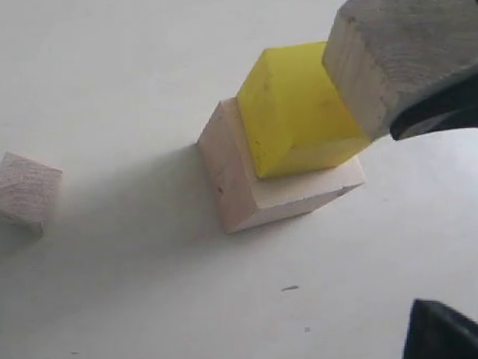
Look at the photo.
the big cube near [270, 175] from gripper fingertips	219 millimetres
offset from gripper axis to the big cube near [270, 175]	right: 44 millimetres / down: 33 millimetres
